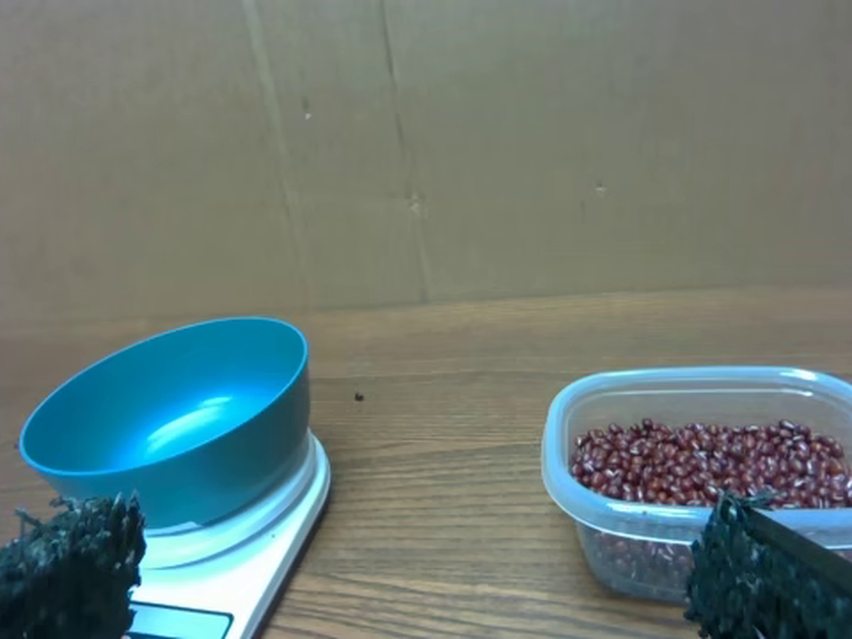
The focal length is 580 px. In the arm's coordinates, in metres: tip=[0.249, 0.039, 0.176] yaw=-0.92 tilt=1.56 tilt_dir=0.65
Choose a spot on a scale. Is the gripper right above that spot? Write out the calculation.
Scale: pixel (215, 567)
Where the gripper would land: below the picture
Gap right in the picture ≈ -0.143 m
Gap up in the picture ≈ 0.152 m
Picture right, in the arm's axes = (cos(yaw), sin(yaw)) = (cos(-0.92), sin(-0.92)) = (0.606, -0.796)
Picture up, in the arm's axes = (-sin(yaw), cos(yaw)) = (0.796, 0.606)
Move = gap right × picture right + gap up × picture up = -0.143 × (0.606, -0.796) + 0.152 × (0.796, 0.606) = (0.034, 0.206) m
New position = tip + move = (0.249, 0.039) + (0.034, 0.206) = (0.283, 0.245) m
Length of the move = √(0.034² + 0.206²) = 0.209 m
Lined up (within 0.02 m)? 0.209 ≥ 0.02, so no
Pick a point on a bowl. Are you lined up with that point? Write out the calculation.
Bowl: pixel (173, 425)
Where the gripper would land: below the picture
Gap right in the picture ≈ -0.206 m
Gap up in the picture ≈ 0.263 m
Picture right, in the arm's axes = (cos(yaw), sin(yaw)) = (cos(-0.92), sin(-0.92)) = (0.606, -0.796)
Picture up, in the arm's axes = (-sin(yaw), cos(yaw)) = (0.796, 0.606)
Move = gap right × picture right + gap up × picture up = -0.206 × (0.606, -0.796) + 0.263 × (0.796, 0.606) = (0.085, 0.323) m
New position = tip + move = (0.249, 0.039) + (0.085, 0.323) = (0.334, 0.362) m
Length of the move = √(0.085² + 0.323²) = 0.334 m
Lined up (within 0.02 m)? 0.334 ≥ 0.02, so no
